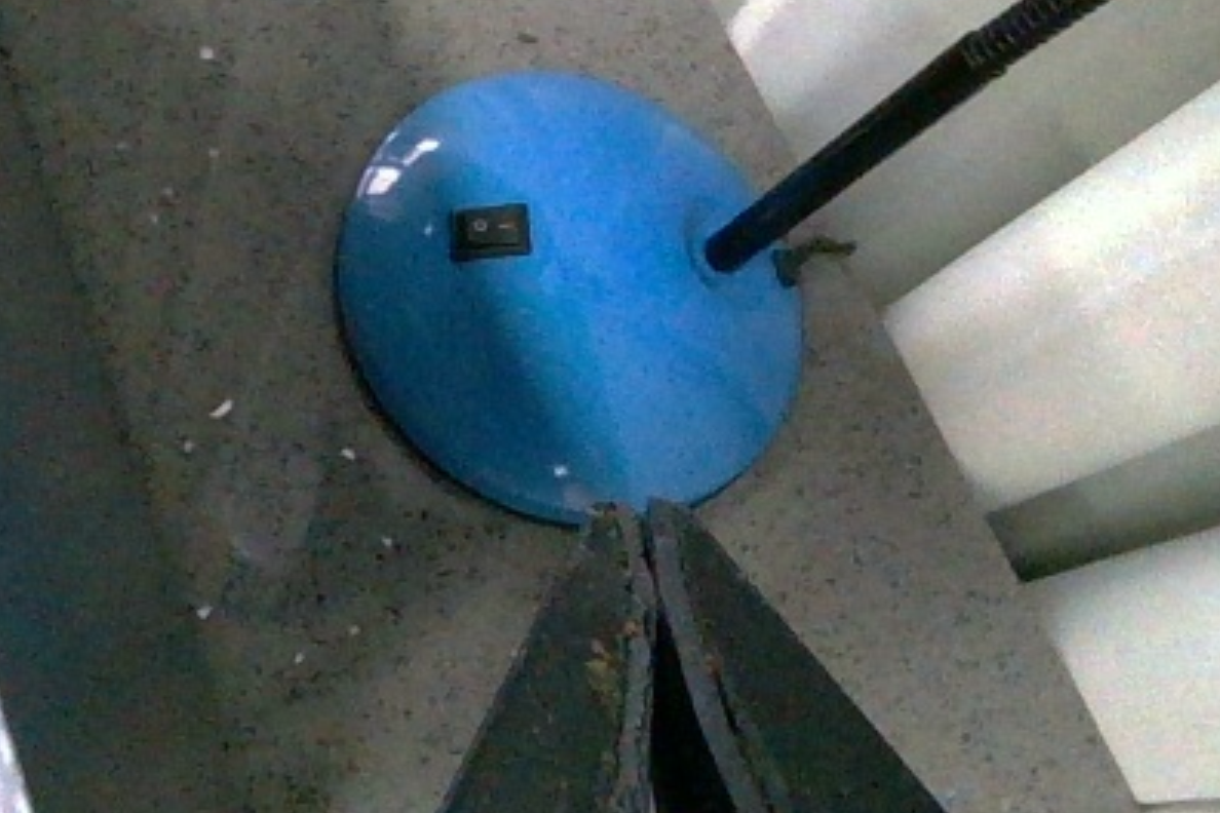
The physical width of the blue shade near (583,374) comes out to 5 in.
